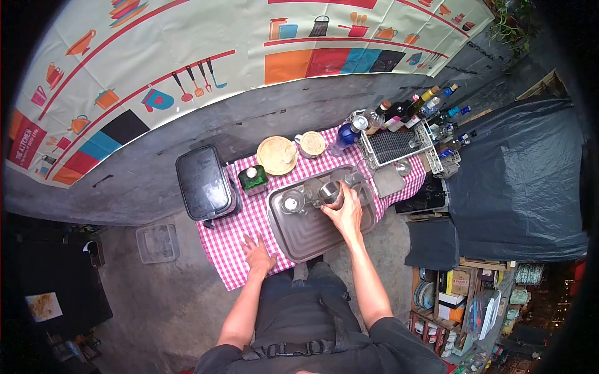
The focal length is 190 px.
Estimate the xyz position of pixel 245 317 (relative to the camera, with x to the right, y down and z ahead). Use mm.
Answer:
(-143, 338, 404)

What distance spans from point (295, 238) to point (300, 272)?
765 mm

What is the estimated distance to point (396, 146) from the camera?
836mm

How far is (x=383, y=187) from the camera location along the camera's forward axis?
30.32 inches

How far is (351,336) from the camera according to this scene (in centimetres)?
25.2

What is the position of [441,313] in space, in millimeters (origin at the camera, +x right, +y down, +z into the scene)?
(1213, 1081, 1042)

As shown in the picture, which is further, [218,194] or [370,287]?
[218,194]

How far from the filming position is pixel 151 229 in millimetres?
1221

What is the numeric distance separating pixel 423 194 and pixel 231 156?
1.22 metres

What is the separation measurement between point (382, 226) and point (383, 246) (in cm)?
18.0

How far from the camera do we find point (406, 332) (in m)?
0.25

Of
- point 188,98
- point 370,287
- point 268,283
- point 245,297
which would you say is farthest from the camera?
point 268,283

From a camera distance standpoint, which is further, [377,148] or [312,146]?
[377,148]

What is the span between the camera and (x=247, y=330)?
0.38 meters

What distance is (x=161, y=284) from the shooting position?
111.6cm

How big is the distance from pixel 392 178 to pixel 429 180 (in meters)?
0.49

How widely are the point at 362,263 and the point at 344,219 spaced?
0.13 m

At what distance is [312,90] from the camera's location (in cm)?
51.6

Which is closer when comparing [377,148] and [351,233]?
[351,233]

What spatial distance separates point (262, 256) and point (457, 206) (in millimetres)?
1229

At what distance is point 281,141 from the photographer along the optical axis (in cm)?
73.9

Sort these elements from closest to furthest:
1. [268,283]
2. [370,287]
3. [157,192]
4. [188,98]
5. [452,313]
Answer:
[188,98], [370,287], [268,283], [157,192], [452,313]

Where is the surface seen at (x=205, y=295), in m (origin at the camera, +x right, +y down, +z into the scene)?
(-0.737, 0.840, 1.193)
